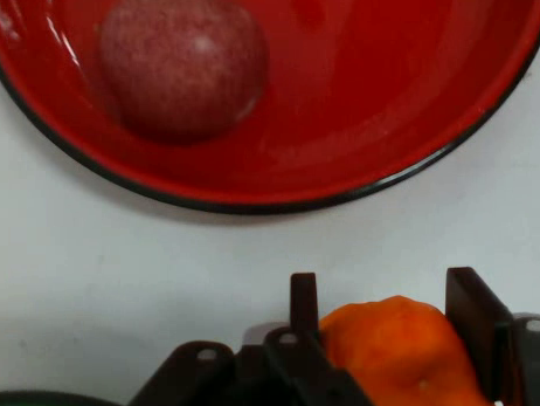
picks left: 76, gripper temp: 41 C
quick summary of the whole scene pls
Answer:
A shiny red dish with a dark rim sits on a pale surface, with a round, speckled reddish object in it. Below it, dark gripper fingers are on either side of a lumpy orange object that looks like a mandarin. The edge of something dark shows in the bottom left corner.
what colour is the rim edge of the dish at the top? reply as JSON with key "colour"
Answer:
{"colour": "black"}
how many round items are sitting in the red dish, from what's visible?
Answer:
There is one round item visible in the dish.
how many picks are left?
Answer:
76 picks left
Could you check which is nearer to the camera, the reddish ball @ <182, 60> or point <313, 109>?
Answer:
the reddish ball @ <182, 60>
